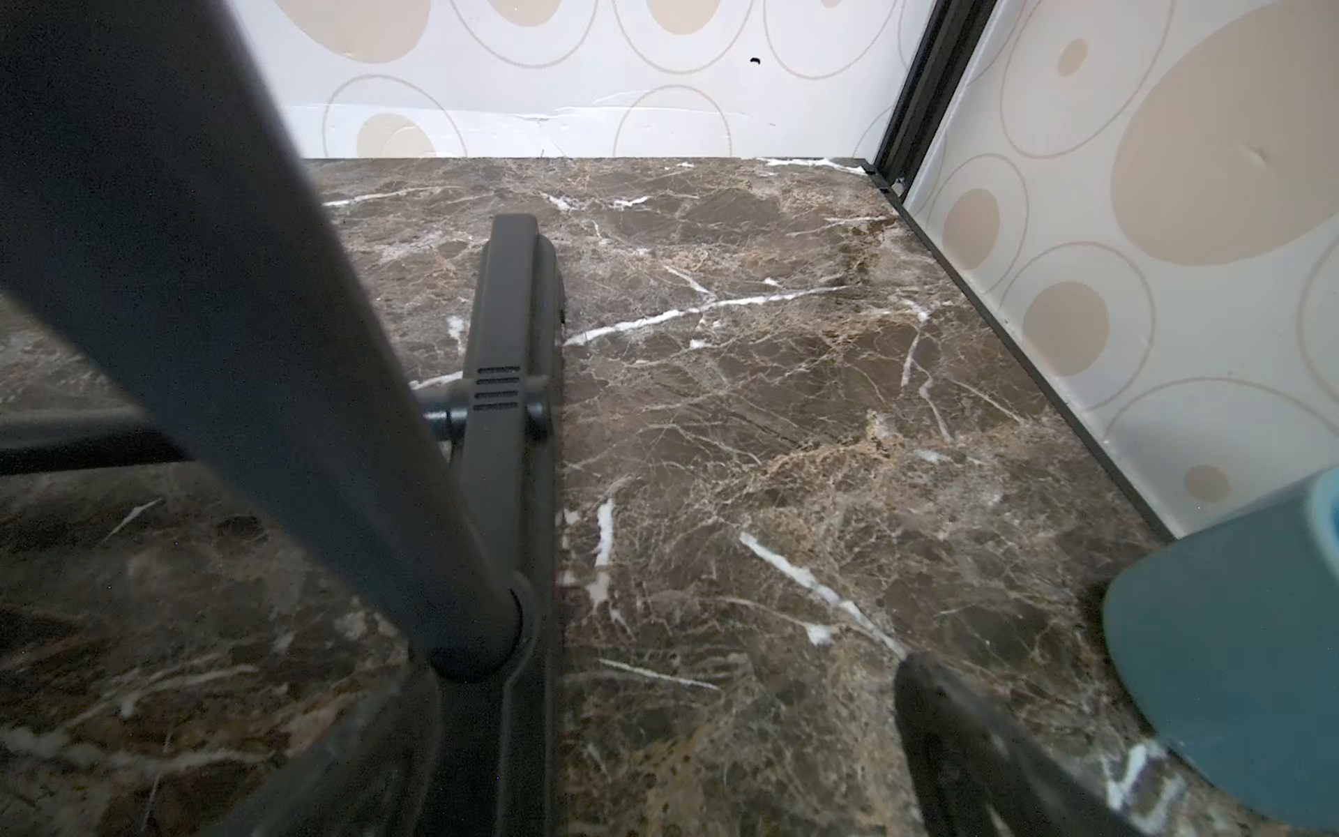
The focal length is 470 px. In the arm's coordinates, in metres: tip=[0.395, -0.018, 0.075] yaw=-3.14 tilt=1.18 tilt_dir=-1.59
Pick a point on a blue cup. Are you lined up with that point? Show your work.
Blue cup: pixel (1220, 617)
Spot straight below the gripper: (655, 739)
Offset right in the image: about 0.158 m
Offset up in the image: about 0.024 m
Image right, in the arm's axes = (cos(yaw), sin(yaw)) = (cos(-3.14), sin(-3.14)) = (-1.000, -0.002)
Image up, in the arm's axes = (-sin(yaw), cos(yaw)) = (0.002, -1.000)
Move = offset right * image right + offset up * image up = 0.158 * (-1.000, -0.002) + 0.024 * (0.002, -1.000) = (-0.158, -0.024) m
Goal = tip + move = (0.395, -0.018) + (-0.158, -0.024) = (0.237, -0.042) m
Length of the move = sqrt((-0.158)^2 + (-0.024)^2) = 0.160 m
Lined up (within 0.02 m)? 0.160 >= 0.02, so no
